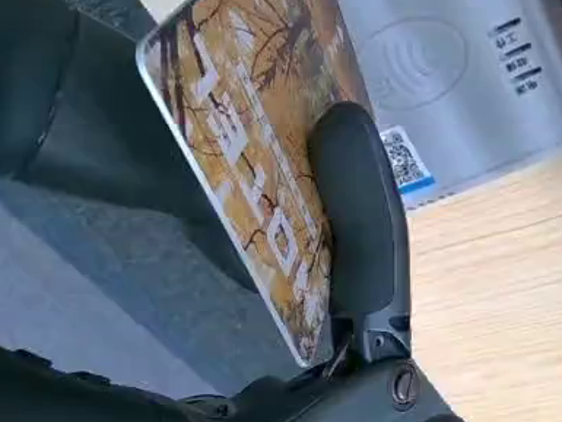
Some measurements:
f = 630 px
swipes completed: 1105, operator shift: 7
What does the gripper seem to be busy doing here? Holding a hotel card near a grey device
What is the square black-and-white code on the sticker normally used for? Scanning with a phone or reader
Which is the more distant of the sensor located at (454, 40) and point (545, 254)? point (545, 254)
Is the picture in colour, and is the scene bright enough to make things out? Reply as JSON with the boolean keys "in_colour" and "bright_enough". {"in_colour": true, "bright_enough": true}
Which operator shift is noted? Shift 7
